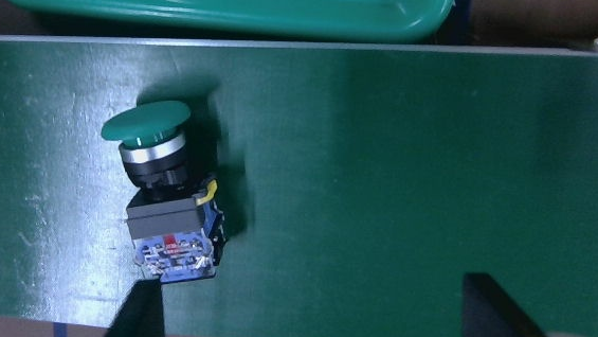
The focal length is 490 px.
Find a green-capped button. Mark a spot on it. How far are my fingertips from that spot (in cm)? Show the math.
Where the fingertips would meet: pixel (309, 287), depth ≈ 16.0 cm
Green-capped button: pixel (147, 125), depth ≈ 19.9 cm
Ahead = object depth - fingertip depth = 19.9 - 16.0 = 3.9 cm
Right of the fingertips ≈ -6.3 cm
Down from the fingertips ≈ -5.1 cm
Total distance = sqrt(ahead^2 + right^2 + down^2) = sqrt(3.9^2 + (-6.3)^2 + (-5.1)^2) = 9.0 cm
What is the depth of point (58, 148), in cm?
23.9
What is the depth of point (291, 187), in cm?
22.9
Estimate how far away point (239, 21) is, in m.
0.257
